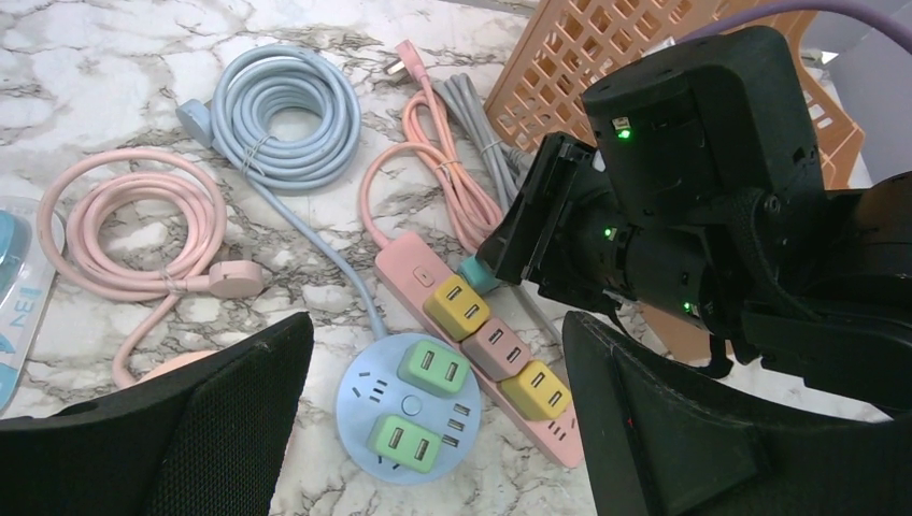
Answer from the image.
(1) As pictured, are the gripper fingers to the left or the right of the plug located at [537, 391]?
Solution: Left.
(2) Does the hand show up to the left of the pink power strip in the frame? (Y/N)
Solution: N.
(3) Determine whether the plug is down or up from the pink power strip in the image.
Solution: Down.
